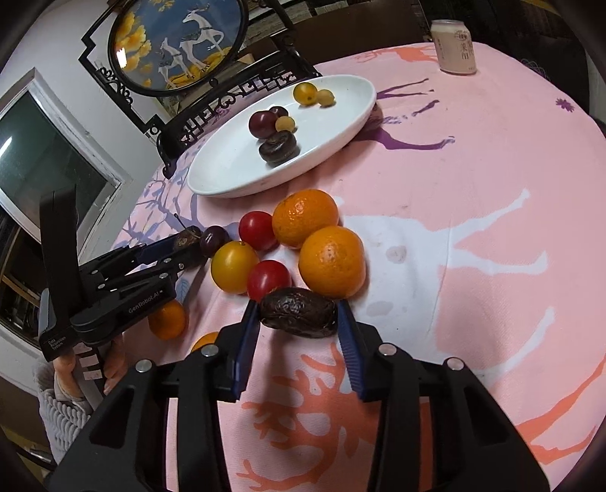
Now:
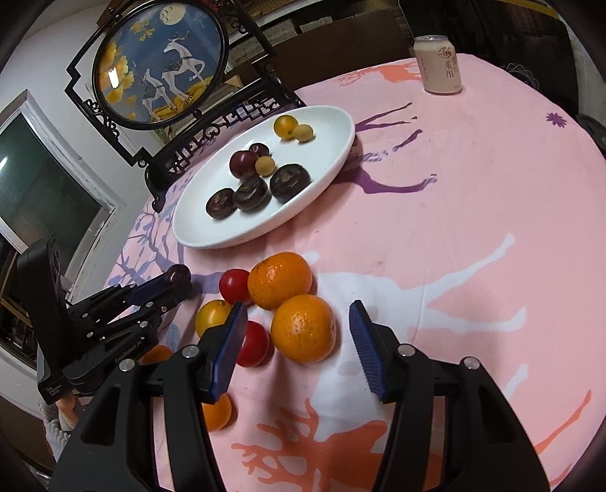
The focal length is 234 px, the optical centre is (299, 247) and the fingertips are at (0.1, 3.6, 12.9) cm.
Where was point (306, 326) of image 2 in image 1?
[340, 249]
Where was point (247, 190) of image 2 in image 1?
[271, 142]
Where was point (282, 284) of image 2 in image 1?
[311, 214]
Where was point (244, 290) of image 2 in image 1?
[267, 230]
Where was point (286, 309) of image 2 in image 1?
[317, 236]
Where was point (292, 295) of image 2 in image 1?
[321, 227]
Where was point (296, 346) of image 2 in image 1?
[328, 272]
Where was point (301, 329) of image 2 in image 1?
[335, 254]
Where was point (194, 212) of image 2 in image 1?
[211, 167]
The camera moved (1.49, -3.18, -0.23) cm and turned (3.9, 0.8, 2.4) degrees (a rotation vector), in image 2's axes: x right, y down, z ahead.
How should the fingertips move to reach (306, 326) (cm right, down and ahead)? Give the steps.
Same point in image 1: (340, 249)
Lens distortion: small
Corrected for the turn = (340, 249) rotated by (-3.9, -0.8, -2.4) degrees = (337, 263)
Shift in y = 263 - 326 = -63 px
Pixels from centre = 263 - 247 = 16 px
Depth = (focal length × move down - pixels from centre × move ahead) / shift = (234 × (-3.18) - 16 × (-0.23)) / (-63) = (-744.12 - (-3.68)) / (-63) = -740.44 / (-63) = 11.8 cm
Right of the camera ≈ 0.3 cm
Down from the camera ≈ 4.1 cm
From the fingertips = (right, down, depth) - fingertips = (0.3, 4.1, 11.8) - (0.1, 3.6, 12.9) = (0.2, 0.5, -1.1) cm
Would the fingertips close on that exact spot? yes
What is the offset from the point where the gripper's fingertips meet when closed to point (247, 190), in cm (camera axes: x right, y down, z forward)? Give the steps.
Same point in image 1: (271, 142)
Lens distortion: too large to triangulate
Depth by eye ≈ 23.0 cm
Right of the camera ≈ -5.4 cm
Down from the camera ≈ -5.8 cm
From the fingertips = (right, down, depth) - fingertips = (-5.4, -5.8, 23.0) - (0.1, 3.6, 12.9) = (-5.5, -9.4, 10.1) cm
Would the fingertips close on that exact spot? no
